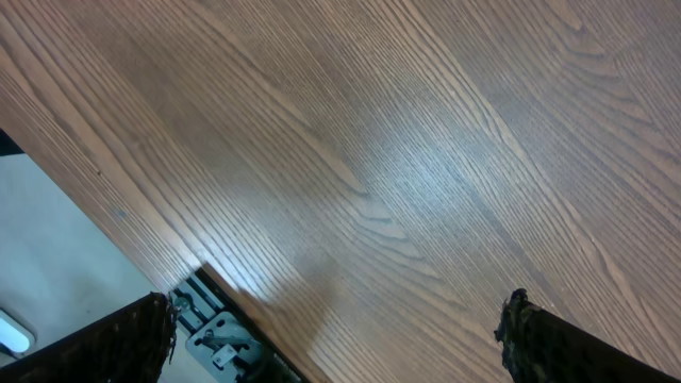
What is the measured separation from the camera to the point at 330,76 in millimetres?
369

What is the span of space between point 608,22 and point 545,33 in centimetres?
6.5

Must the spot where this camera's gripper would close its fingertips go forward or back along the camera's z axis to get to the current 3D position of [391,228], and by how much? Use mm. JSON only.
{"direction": "forward", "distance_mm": 298}

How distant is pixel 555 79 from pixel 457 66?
10.7cm

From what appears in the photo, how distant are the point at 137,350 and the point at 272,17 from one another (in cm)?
35.8

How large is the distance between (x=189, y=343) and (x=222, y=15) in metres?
0.362

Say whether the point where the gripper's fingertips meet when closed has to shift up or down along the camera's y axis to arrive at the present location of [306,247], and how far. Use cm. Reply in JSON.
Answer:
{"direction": "down", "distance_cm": 3.0}

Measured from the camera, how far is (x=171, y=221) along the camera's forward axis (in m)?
0.396

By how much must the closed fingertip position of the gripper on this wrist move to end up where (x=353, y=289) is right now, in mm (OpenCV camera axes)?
(15, 81, 311)

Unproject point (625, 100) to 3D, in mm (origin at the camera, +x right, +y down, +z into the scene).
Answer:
(304, -99, 367)

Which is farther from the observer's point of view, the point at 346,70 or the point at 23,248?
the point at 23,248

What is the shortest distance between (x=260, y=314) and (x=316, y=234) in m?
0.121

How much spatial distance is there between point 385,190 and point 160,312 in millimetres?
313

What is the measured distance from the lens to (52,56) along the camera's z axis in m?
0.371

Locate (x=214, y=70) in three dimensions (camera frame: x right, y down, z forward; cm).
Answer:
(-13.7, -13.1, 37.0)

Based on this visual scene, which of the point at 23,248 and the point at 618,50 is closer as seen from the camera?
the point at 618,50

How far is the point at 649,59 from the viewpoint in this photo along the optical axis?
36.0 centimetres

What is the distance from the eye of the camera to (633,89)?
1.197ft

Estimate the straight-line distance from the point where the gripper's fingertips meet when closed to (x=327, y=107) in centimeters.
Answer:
30.6

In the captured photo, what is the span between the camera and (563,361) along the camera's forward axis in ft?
0.239

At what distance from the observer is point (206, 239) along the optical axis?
1.310ft

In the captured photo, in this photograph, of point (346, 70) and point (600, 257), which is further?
point (600, 257)

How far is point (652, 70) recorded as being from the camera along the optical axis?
36.2 centimetres

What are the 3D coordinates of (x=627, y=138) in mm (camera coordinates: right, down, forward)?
(311, -58, 373)

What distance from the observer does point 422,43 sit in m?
0.362
